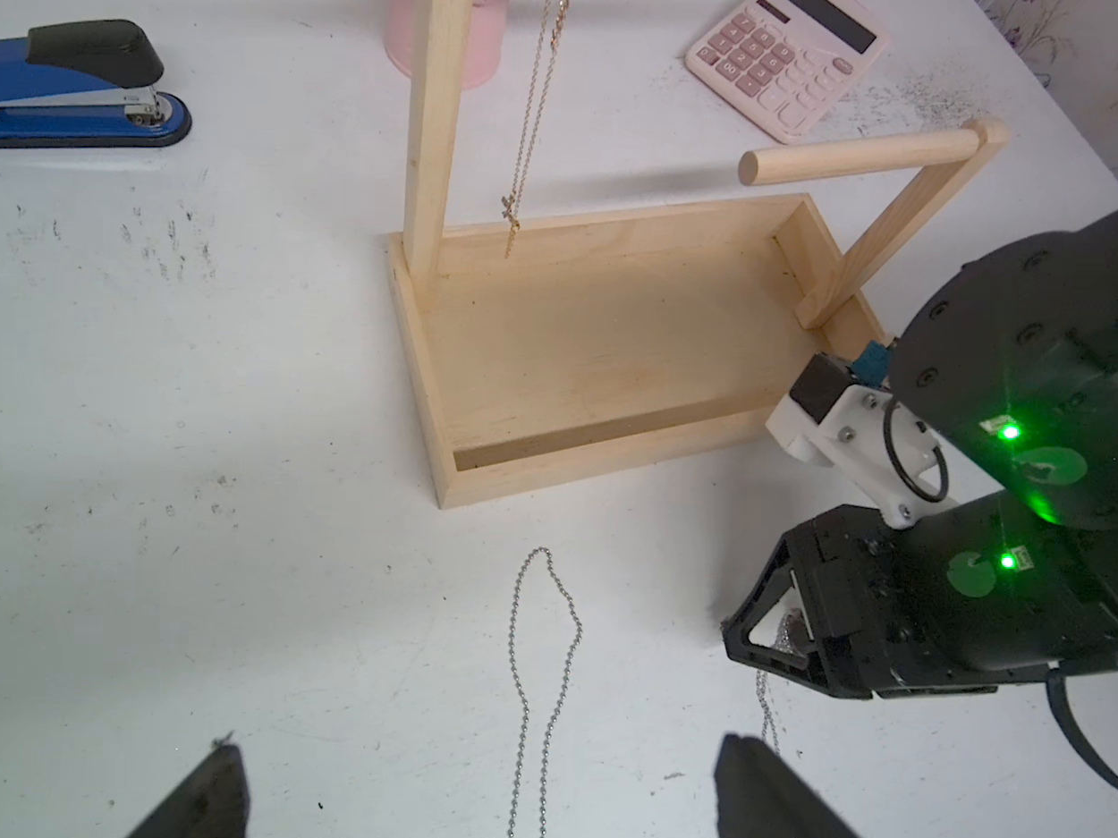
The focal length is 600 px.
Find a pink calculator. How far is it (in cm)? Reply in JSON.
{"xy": [786, 54], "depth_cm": 51.6}
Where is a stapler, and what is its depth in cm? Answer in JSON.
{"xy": [53, 88], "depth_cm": 34.8}
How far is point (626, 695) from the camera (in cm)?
30.7
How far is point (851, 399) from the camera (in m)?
0.27
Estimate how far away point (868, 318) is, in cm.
39.1
